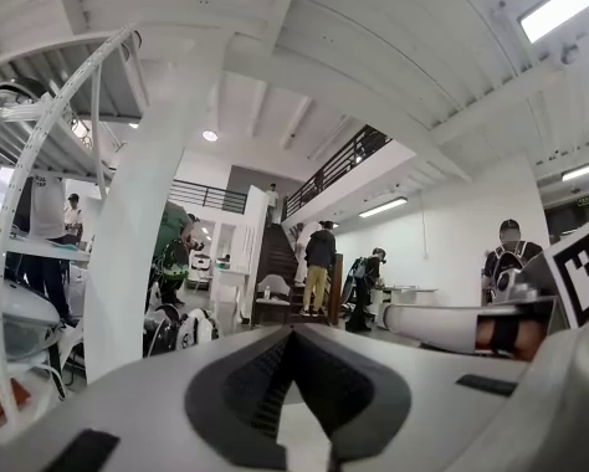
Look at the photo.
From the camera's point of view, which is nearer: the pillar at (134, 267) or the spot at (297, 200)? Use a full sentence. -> Weighing the pillar at (134, 267) against the spot at (297, 200) for camera distance, the nearer is the pillar at (134, 267).
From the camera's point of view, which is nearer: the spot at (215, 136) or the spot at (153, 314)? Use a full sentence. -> Weighing the spot at (215, 136) against the spot at (153, 314) for camera distance, the nearer is the spot at (153, 314).
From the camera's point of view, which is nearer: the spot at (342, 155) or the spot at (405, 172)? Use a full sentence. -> Weighing the spot at (342, 155) against the spot at (405, 172) for camera distance, the nearer is the spot at (405, 172).
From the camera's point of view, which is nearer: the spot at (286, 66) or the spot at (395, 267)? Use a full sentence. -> Weighing the spot at (286, 66) against the spot at (395, 267) for camera distance, the nearer is the spot at (286, 66).
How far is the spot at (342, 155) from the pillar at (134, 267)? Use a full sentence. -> The estimated distance from the pillar at (134, 267) to the spot at (342, 155) is 3.95 meters.
